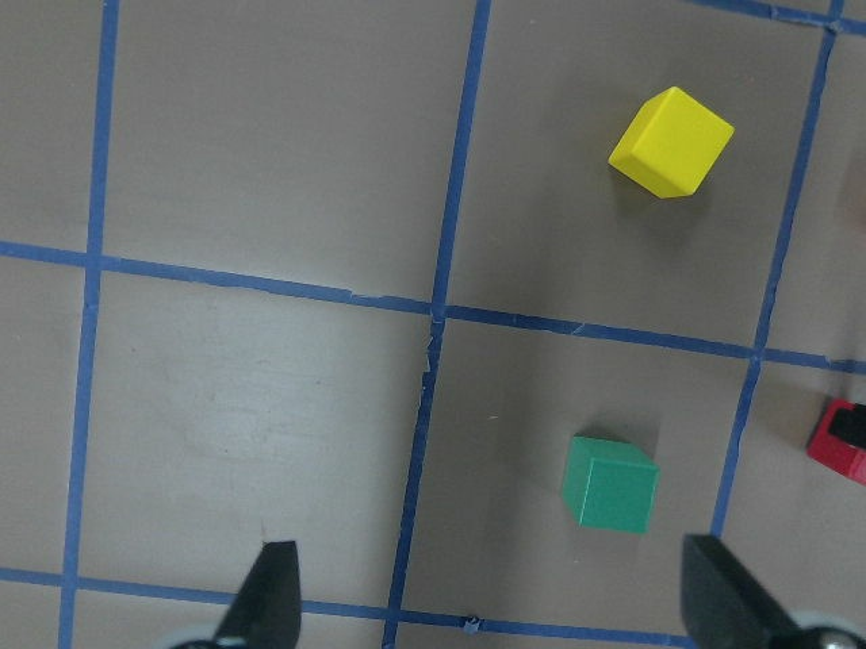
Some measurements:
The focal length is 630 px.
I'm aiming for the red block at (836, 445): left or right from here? Should be right.
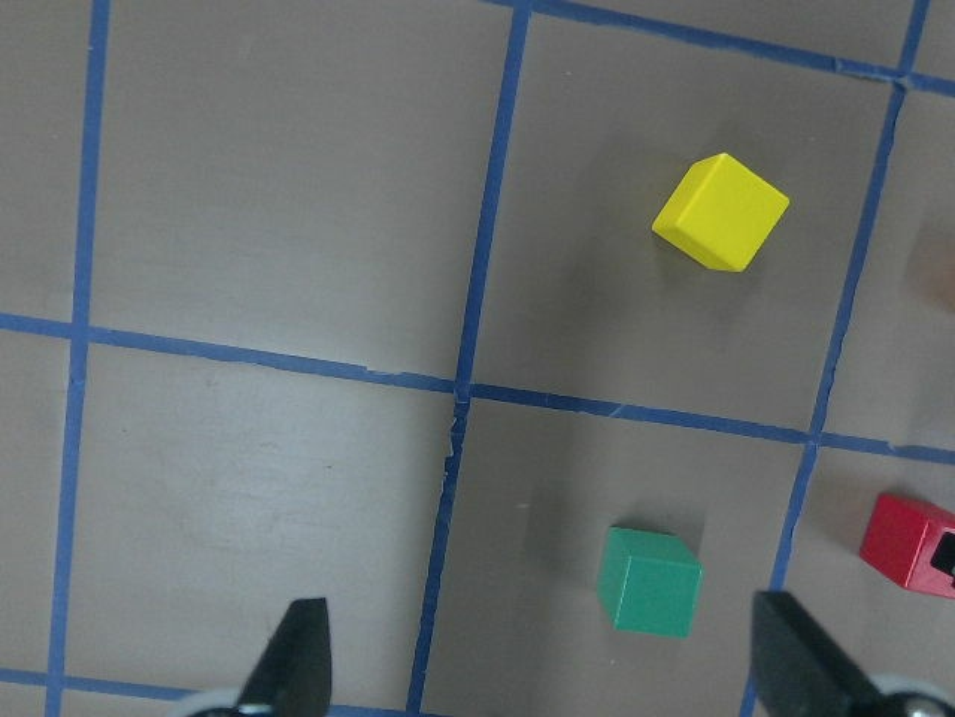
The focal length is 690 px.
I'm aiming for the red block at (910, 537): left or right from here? Should be right.
